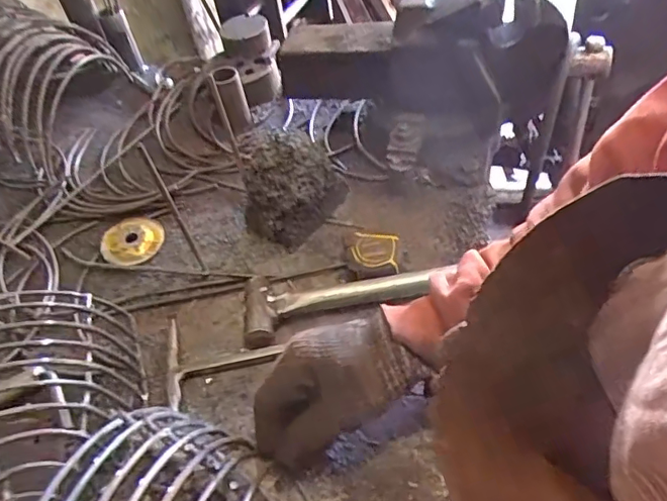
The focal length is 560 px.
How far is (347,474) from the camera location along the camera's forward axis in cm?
46.4

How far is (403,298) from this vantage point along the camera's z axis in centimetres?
57.0

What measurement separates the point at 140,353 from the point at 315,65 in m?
0.389

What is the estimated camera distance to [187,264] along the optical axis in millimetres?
635

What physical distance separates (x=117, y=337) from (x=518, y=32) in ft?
1.683

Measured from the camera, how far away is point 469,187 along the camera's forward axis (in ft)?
2.147

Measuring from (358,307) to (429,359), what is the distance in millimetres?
164

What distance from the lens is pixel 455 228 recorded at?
0.625m

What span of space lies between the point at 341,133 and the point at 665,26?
2.629 feet

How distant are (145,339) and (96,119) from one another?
0.397 metres

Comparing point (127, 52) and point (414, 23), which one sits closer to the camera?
point (414, 23)

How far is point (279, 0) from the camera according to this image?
1.421 metres

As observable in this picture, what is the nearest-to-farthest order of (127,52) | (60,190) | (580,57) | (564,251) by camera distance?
(564,251) → (580,57) → (60,190) → (127,52)

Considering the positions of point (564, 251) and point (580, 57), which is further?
point (580, 57)

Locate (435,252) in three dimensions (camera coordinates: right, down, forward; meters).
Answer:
(0.110, 0.002, 0.612)

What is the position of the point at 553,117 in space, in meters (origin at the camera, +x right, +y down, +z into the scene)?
(0.265, -0.160, 0.679)

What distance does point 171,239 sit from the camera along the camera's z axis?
0.662 meters

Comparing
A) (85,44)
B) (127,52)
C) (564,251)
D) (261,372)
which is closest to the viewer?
(564,251)

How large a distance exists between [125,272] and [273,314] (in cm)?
19.2

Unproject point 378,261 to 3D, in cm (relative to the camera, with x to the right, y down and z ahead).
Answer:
(4.6, 1.1, 57.4)

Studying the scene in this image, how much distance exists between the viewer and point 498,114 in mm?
690

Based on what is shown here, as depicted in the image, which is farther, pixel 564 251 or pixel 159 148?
pixel 159 148

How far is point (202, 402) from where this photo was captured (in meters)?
0.528
